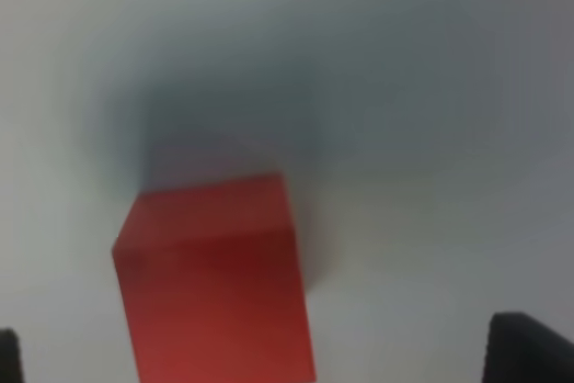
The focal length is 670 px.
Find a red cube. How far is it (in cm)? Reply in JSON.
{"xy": [214, 289], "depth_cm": 15.0}
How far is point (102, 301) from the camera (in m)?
0.202
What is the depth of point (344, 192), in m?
0.194
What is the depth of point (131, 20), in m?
0.182
